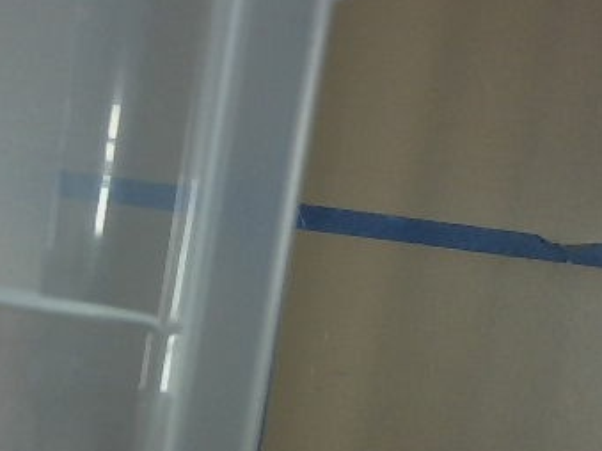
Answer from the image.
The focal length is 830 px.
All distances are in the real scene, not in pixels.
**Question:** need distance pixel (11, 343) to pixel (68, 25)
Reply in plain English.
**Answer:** About 12.1cm apart.

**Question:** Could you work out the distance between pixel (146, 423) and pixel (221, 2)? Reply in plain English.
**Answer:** The distance is about 16.3cm.

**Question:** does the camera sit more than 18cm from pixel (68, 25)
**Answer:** Yes.

